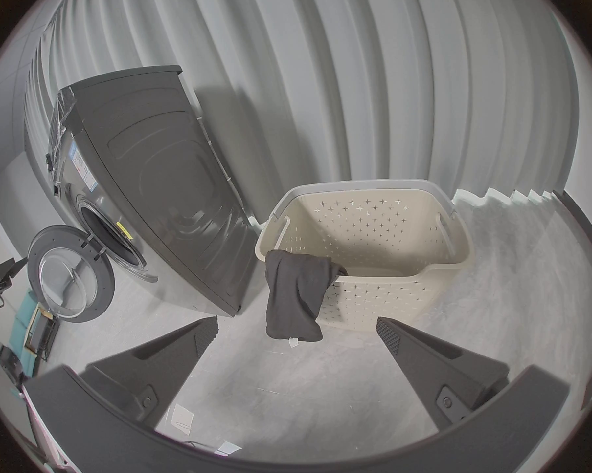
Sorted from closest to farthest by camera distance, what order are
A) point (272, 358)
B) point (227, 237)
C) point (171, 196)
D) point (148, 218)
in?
point (148, 218)
point (171, 196)
point (272, 358)
point (227, 237)

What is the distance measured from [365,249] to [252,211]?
0.59 meters

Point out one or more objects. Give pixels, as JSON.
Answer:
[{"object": "laundry basket", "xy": [458, 243]}]

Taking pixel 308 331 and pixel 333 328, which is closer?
pixel 308 331

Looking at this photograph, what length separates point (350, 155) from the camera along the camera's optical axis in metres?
0.68

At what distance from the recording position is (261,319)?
0.58 m

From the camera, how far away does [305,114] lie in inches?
22.98

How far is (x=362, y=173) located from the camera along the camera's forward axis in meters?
0.70

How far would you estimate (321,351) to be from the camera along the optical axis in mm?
452

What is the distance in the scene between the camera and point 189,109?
413 millimetres

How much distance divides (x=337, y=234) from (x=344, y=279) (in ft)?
0.93

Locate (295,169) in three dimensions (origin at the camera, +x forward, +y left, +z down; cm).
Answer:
(74.8, 0.0, -30.8)

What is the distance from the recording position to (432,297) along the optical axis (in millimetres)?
251

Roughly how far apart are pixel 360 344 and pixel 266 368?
11.54 inches

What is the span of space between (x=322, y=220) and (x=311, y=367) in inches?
17.24

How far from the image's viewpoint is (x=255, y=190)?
2.677ft

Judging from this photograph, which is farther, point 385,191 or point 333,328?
point 333,328

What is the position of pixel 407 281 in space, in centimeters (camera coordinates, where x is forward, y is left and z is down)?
(23.3, -17.2, 7.0)
